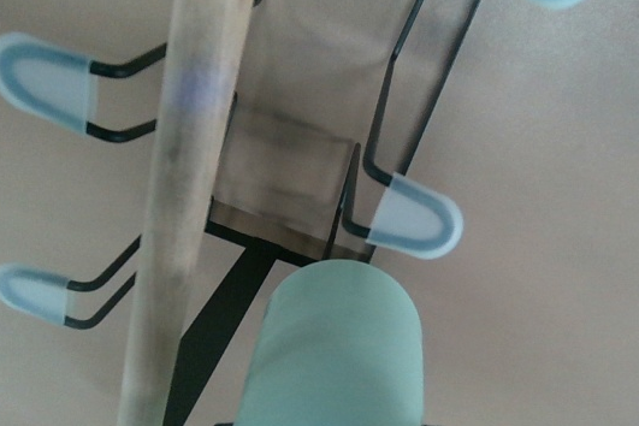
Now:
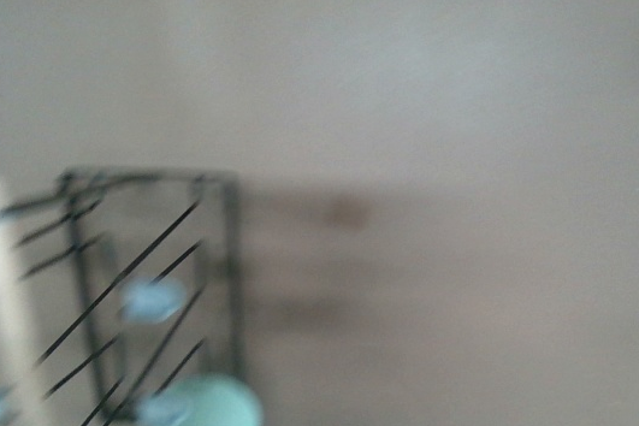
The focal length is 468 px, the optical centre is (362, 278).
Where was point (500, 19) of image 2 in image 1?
out of view
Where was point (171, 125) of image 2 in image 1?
out of view
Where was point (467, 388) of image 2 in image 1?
out of view
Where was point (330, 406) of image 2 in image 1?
[490, 292]
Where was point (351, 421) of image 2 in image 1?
[506, 321]
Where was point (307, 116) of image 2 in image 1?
out of view
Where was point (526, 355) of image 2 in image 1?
out of view
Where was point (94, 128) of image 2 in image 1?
out of view
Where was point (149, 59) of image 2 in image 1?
out of view
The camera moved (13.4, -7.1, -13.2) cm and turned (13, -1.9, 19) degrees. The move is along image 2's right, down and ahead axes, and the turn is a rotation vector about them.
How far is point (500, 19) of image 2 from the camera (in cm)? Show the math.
Match in image 1: out of view, so can't triangulate
Depth ≈ 33.1 cm
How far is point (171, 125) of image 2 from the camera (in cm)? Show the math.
Match in image 1: out of view, so can't triangulate
Depth ≈ 35.2 cm
